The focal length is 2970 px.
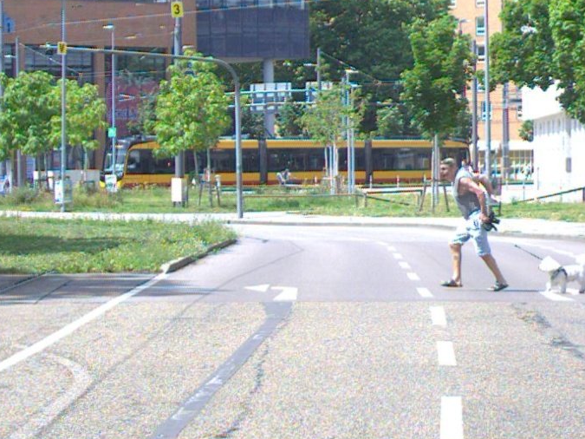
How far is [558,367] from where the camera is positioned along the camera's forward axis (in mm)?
23199

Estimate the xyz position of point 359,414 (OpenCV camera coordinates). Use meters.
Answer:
(0.41, 1.20, 18.36)

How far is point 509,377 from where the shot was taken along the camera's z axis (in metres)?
21.6

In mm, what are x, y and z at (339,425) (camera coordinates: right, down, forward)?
(281, 1221, 17763)

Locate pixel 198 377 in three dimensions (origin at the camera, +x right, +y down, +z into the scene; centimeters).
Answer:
(-68, 114, 2154)

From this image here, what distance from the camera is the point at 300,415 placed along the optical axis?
1838 centimetres

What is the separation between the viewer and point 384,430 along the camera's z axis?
1737 cm

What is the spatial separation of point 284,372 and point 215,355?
2.31m

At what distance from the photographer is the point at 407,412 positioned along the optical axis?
1871 centimetres

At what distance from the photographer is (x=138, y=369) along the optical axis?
2263 cm

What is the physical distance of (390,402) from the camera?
19.5 meters

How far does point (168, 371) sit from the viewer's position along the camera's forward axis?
22440 millimetres

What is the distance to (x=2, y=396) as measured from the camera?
1986cm

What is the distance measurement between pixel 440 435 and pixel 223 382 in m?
4.44
